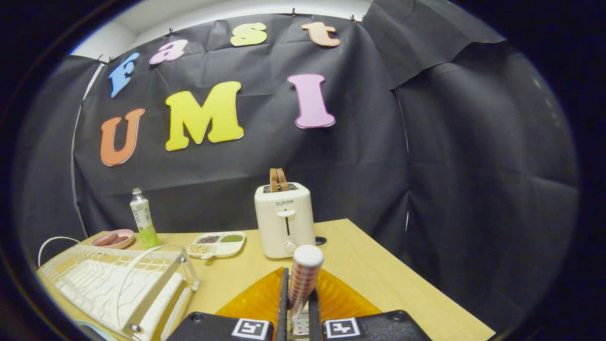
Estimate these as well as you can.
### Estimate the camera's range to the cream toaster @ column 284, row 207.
Close to 38.3cm.

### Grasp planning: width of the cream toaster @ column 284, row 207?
About 11.9cm.

